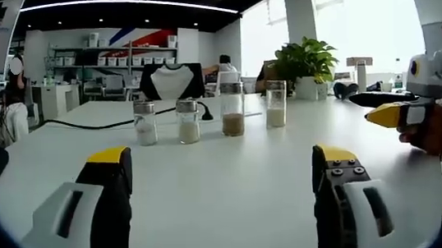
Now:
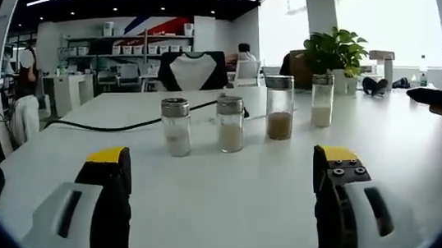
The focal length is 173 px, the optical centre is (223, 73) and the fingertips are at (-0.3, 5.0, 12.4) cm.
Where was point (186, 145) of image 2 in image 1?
[153, 137]
